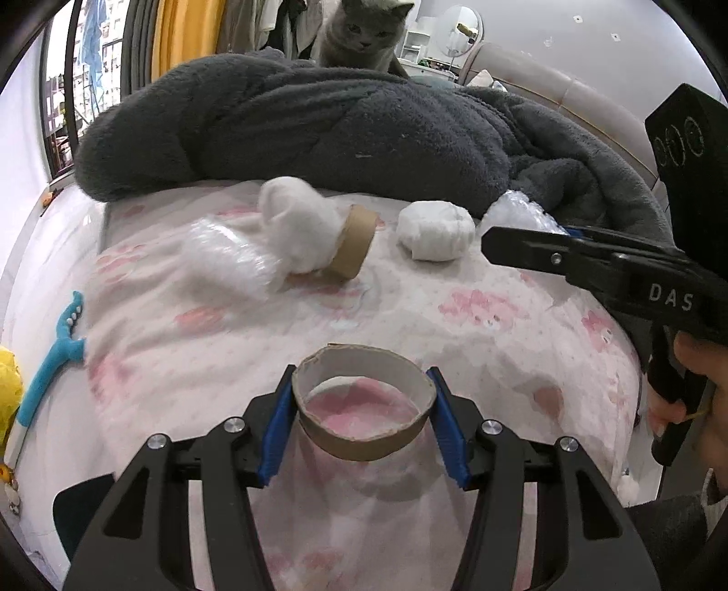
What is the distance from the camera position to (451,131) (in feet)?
0.83

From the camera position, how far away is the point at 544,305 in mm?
215

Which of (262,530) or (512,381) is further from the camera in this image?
(512,381)

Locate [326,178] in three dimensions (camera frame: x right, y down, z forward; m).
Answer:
(-0.037, -0.128, 0.270)

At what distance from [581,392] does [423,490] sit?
0.483ft

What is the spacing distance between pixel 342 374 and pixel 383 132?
0.782 ft

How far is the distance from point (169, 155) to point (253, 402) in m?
0.25

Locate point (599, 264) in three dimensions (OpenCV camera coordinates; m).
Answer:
(0.085, -0.013, 0.073)

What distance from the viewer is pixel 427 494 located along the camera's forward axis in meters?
0.10

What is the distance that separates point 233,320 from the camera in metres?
0.14

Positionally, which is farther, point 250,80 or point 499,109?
point 499,109

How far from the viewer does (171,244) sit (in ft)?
0.55

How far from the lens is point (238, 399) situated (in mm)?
114

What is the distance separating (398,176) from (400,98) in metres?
0.09

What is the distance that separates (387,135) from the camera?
246 mm

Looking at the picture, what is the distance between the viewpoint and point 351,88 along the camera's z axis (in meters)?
0.23

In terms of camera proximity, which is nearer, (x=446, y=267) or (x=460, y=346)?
(x=460, y=346)
